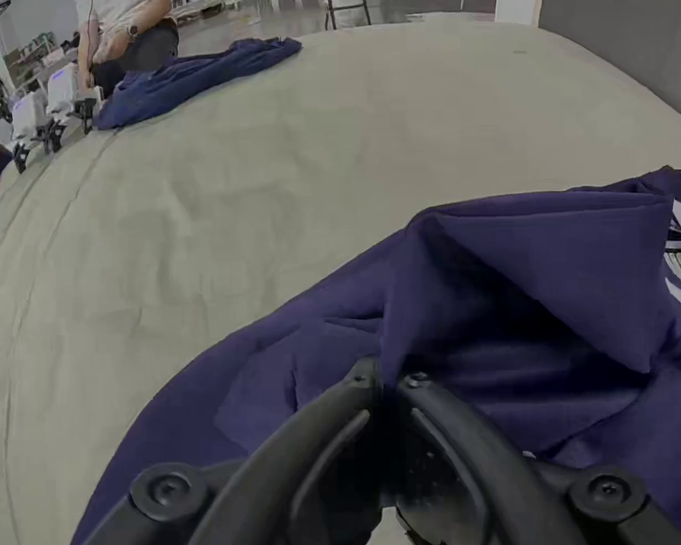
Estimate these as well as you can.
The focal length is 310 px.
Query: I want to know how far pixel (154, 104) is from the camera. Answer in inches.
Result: 18.8 in.
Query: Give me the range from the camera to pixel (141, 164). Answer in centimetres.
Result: 38.9 cm.
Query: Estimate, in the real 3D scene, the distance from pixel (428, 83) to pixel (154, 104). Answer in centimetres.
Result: 49.8 cm.
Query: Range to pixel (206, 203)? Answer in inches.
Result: 12.2 in.
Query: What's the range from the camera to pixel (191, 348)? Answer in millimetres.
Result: 222 mm.
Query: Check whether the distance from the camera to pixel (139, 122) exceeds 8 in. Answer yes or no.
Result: Yes.
